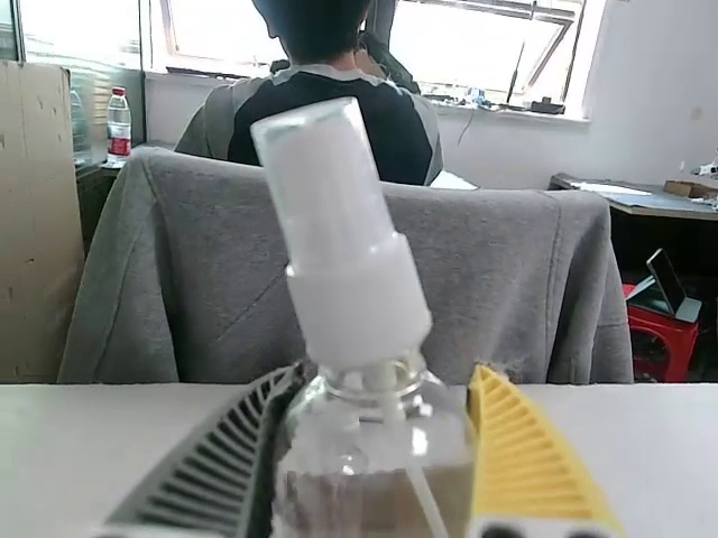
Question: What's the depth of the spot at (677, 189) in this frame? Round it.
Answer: Close to 7 ft.

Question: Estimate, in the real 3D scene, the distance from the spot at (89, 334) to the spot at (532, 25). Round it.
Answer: About 8 ft, straight-line.

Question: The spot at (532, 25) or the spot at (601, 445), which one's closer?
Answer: That's the spot at (601, 445).

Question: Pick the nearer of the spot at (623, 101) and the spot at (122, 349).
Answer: Going with the spot at (122, 349).

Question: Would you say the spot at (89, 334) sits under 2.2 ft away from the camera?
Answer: Yep

